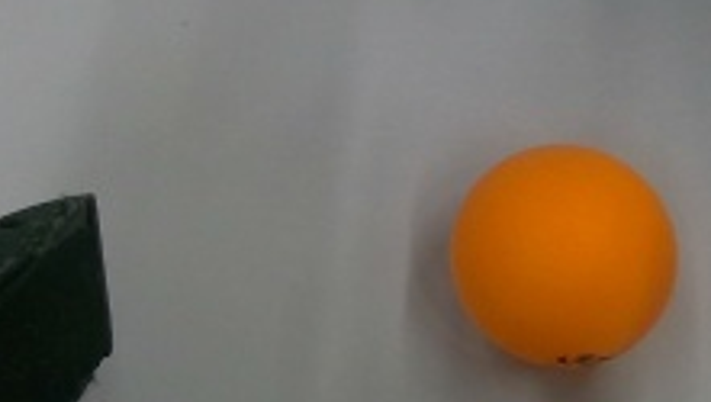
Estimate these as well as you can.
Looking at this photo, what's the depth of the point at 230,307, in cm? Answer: 16.0 centimeters
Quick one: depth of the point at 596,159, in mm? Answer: 121 millimeters
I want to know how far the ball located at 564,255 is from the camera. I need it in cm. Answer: 11.2 centimeters
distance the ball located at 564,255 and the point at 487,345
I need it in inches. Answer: 1.7 inches
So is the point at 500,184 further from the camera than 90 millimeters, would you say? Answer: yes
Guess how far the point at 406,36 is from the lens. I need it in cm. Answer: 17.1 centimeters
